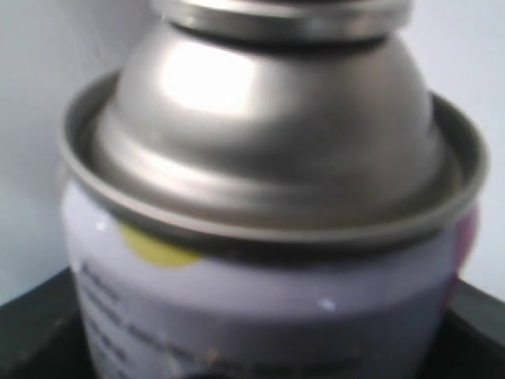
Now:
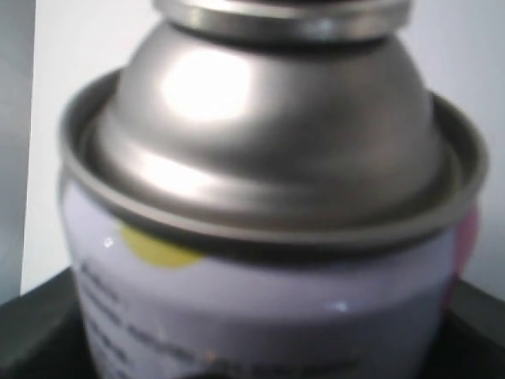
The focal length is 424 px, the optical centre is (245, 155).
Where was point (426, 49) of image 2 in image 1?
out of view
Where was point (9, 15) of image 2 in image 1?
[123, 37]
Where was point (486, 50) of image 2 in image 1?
out of view
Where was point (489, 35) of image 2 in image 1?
out of view
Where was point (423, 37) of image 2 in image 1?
out of view
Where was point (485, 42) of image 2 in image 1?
out of view
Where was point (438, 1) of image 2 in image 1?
out of view
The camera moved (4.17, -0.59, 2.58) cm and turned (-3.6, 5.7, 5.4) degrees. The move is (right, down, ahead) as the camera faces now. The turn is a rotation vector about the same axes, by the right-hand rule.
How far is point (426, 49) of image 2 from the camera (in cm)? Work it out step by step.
In image 1: out of view, so can't triangulate
Estimated depth ≈ 13.0 cm
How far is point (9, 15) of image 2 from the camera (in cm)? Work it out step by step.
In image 1: (123, 37)
Lens distortion: small
With the camera's turn undone = (123, 37) rotated by (3.6, -5.7, -5.4) degrees = (60, 18)
Parallax in x = 60 - 9 = 51 px
Pixels from centre = 60 - 245 = -185 px
Depth = (focal length * move right - pixels from centre * move ahead) / parallax = (424 * 4.17 - (-185) * 2.58) / 51 = (1768.08 - (-477.3)) / 51 = 2245.38 / 51 = 44.0 cm
